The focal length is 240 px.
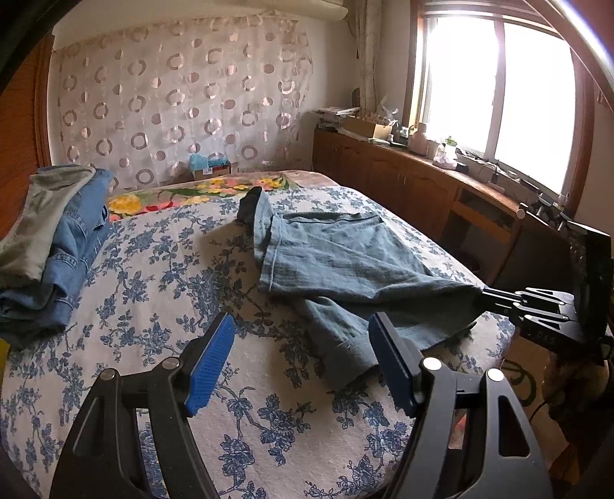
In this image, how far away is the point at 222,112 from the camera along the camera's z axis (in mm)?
1611

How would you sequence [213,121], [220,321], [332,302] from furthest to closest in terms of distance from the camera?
[213,121] → [332,302] → [220,321]

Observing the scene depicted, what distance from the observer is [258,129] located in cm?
182.2

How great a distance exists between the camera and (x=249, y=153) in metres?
1.91

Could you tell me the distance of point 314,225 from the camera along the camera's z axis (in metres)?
0.37

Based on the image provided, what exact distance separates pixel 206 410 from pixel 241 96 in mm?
2096

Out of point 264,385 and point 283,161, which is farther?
point 283,161

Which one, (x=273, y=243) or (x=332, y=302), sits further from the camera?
(x=273, y=243)

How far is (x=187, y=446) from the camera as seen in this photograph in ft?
0.13

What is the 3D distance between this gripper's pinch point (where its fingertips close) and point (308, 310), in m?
0.09

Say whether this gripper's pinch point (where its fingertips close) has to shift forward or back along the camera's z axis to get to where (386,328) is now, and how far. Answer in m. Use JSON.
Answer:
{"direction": "back", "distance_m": 0.039}

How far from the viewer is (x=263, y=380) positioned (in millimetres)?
169

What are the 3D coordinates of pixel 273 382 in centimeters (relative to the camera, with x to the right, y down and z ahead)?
(-2.1, 9.7, 16.9)

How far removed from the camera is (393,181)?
1.49m

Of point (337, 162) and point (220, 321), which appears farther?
point (337, 162)

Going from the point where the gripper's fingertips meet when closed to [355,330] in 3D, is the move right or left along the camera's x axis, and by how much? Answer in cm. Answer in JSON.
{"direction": "right", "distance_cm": 4.6}

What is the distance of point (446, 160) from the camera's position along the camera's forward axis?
3.985ft

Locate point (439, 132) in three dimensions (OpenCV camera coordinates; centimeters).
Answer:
(107.8, -98.0, 142.5)

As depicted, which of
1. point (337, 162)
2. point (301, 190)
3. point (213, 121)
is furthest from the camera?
point (337, 162)

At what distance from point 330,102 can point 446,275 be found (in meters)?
2.25

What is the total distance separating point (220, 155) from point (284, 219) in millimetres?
1786

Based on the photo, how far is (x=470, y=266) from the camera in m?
1.28

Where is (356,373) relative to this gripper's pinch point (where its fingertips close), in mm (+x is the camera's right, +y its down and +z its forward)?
(41, 50, 28)

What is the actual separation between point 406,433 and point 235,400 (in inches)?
5.31

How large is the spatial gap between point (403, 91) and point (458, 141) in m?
0.63

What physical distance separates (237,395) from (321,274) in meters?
0.15

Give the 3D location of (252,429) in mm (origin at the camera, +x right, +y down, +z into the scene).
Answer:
(-34, 121, 135)
